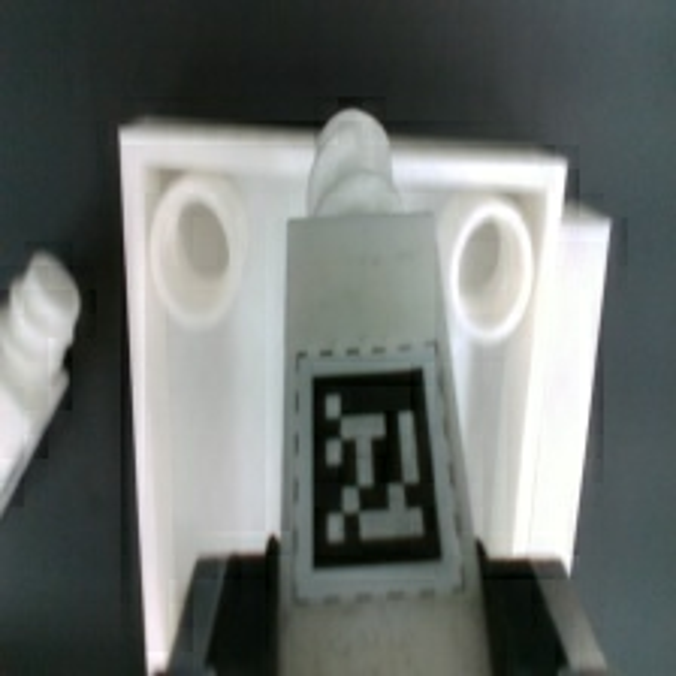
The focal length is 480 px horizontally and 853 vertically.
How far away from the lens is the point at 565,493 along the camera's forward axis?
0.209 metres

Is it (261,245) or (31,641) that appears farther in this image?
(31,641)

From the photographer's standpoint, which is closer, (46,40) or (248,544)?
(46,40)

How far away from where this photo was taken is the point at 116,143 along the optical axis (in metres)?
0.200

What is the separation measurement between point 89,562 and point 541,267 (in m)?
0.221

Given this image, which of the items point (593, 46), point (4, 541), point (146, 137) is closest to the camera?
point (146, 137)

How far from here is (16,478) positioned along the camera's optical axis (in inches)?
8.40

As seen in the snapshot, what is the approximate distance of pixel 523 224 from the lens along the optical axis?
0.192 m

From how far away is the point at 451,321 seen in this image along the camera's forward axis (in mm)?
219

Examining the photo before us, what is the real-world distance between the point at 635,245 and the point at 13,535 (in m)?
0.302

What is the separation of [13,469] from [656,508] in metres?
0.302

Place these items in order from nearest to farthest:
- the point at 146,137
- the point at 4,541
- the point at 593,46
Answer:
1. the point at 146,137
2. the point at 593,46
3. the point at 4,541

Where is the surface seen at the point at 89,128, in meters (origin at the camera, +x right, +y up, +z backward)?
(-0.105, 0.048, -0.198)

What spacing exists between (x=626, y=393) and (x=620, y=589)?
6.4 cm

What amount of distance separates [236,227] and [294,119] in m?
0.039

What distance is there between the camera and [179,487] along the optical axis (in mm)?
227

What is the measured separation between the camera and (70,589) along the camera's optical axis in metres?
0.234

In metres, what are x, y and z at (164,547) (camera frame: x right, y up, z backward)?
(-0.080, -0.054, -0.215)

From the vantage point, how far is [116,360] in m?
0.216

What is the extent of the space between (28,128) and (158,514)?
0.105 meters

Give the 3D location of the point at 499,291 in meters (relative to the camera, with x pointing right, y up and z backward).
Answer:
(0.067, 0.010, -0.203)

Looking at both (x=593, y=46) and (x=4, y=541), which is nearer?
(x=593, y=46)

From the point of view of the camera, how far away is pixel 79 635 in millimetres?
239
